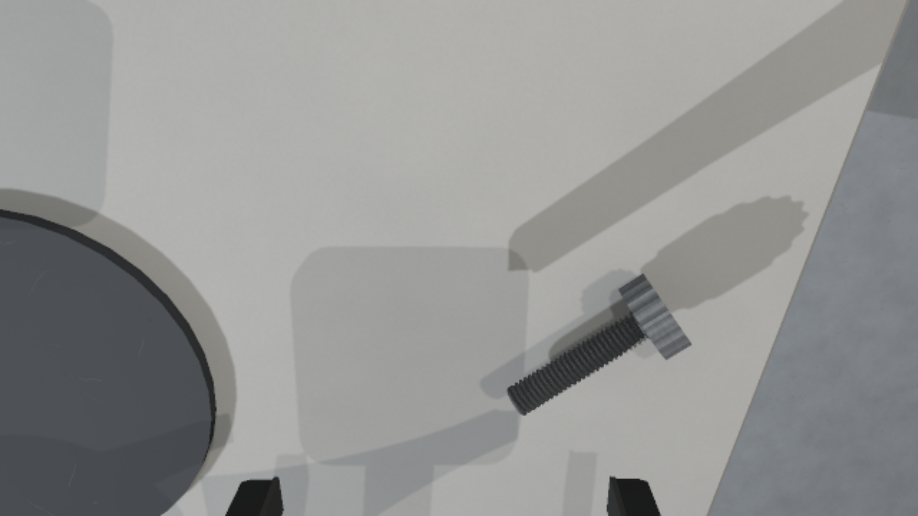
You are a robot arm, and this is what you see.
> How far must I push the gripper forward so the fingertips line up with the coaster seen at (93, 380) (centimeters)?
3.0 cm
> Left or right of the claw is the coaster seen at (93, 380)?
left
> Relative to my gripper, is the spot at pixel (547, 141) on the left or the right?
right
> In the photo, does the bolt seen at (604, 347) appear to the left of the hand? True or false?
false
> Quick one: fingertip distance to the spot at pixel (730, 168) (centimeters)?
9.4 cm
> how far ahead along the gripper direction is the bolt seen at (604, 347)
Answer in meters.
0.026 m
